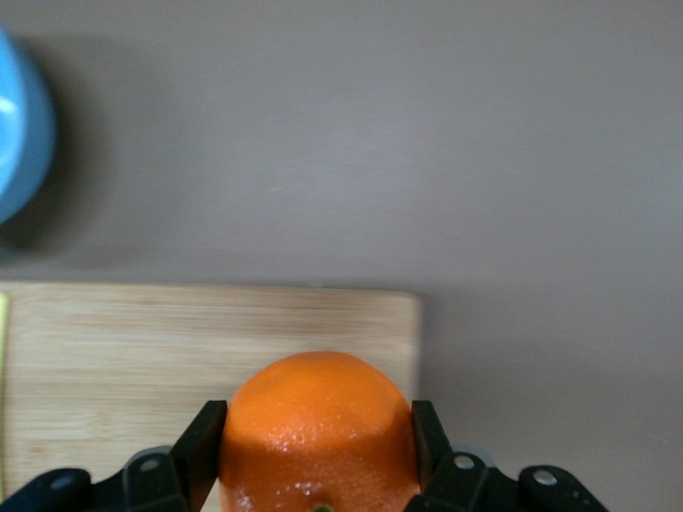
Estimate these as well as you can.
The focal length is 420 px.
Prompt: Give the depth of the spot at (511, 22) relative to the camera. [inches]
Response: roughly 9.6 inches

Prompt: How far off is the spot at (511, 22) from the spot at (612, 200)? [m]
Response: roughly 0.124 metres

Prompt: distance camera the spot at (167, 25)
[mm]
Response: roughly 238 millimetres

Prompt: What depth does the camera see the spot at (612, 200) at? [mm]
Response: roughly 253 millimetres

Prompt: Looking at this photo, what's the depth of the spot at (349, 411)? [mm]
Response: roughly 136 millimetres

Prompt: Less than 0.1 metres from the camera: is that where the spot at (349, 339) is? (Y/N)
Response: N

